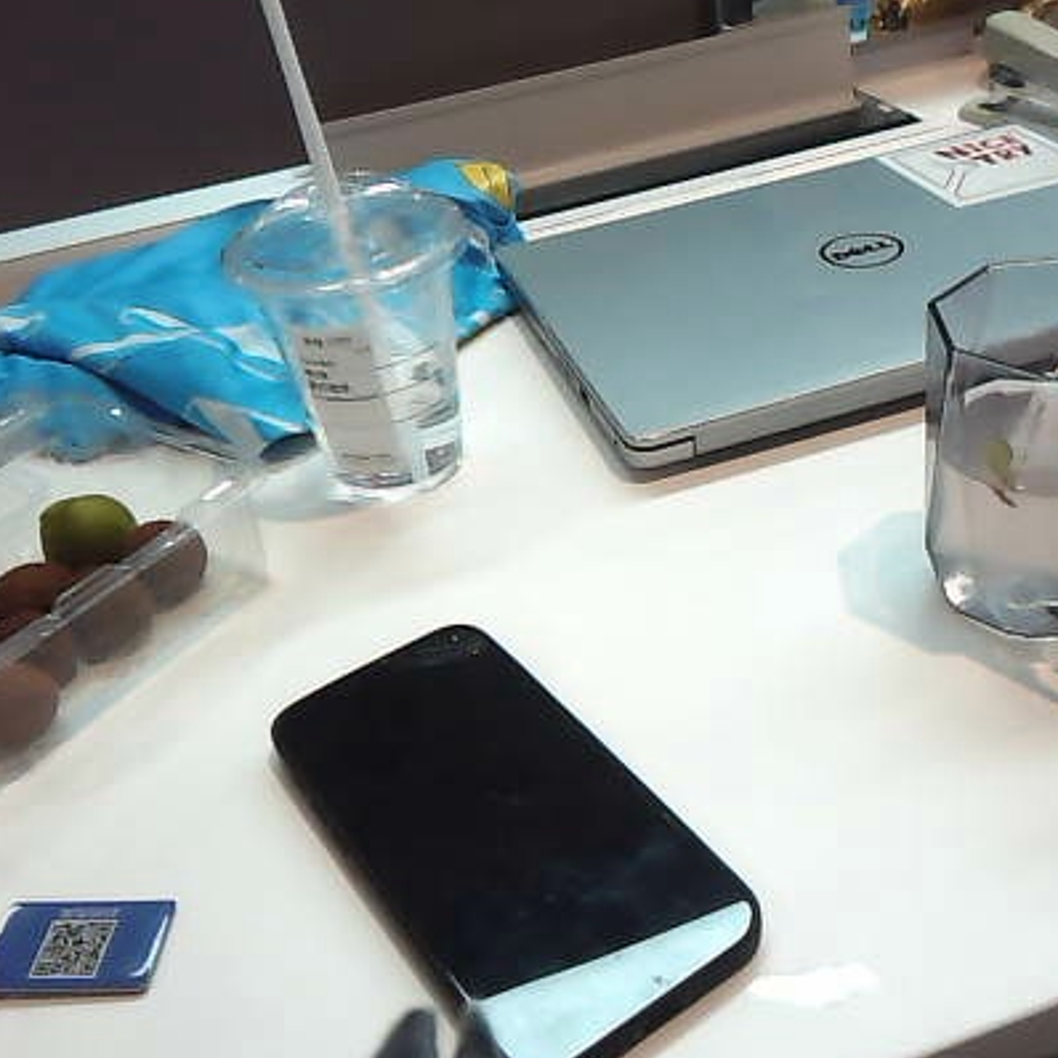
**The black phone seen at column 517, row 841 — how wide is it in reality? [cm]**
approximately 8.4 cm

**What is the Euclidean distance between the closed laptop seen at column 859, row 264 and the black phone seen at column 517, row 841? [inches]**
approximately 14.4 in

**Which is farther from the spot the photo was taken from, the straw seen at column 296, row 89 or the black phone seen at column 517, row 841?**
the straw

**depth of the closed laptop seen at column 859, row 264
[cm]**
approximately 58.6 cm

